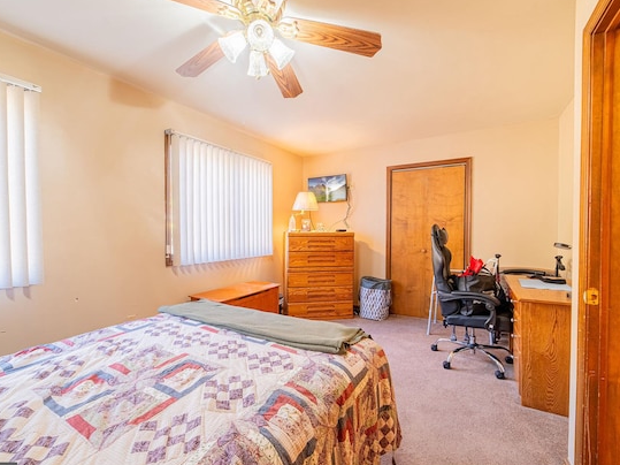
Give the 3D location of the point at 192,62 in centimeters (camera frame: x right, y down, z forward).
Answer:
(-66, -95, 150)

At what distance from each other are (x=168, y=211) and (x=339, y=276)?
89.7 inches

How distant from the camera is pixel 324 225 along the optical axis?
4.49 metres

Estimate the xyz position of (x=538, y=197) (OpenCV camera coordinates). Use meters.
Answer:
(2.57, -0.40, 3.19)

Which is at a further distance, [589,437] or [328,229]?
[328,229]

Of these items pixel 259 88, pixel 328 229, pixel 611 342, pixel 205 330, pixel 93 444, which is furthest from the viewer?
pixel 328 229

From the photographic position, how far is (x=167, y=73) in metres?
2.05

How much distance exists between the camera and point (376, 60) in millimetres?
1915

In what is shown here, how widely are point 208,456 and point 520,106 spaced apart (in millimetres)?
3586

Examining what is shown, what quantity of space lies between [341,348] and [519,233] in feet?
10.2

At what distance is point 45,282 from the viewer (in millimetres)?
1778

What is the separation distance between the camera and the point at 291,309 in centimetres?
359

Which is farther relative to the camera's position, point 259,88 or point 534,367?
point 259,88

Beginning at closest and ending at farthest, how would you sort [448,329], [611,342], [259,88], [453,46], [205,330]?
[611,342], [205,330], [453,46], [259,88], [448,329]

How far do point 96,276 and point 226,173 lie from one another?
161cm

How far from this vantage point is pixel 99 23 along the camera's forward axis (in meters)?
1.50

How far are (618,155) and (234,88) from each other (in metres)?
2.37

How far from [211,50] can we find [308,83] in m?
0.97

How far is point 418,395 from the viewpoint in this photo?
2.04 m

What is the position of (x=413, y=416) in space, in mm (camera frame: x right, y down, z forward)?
(660, 1178, 1822)

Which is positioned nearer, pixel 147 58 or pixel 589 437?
pixel 589 437

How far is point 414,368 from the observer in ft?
7.94

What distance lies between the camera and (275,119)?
9.78 feet
